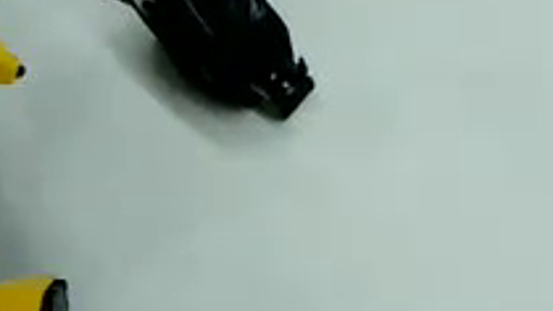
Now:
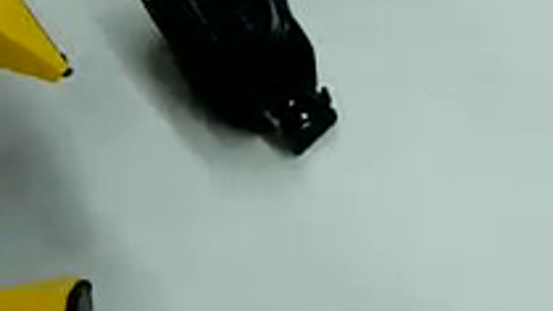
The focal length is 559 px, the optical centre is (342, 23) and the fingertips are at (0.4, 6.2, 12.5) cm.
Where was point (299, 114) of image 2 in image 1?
[281, 84]
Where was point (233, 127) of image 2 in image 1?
[227, 105]
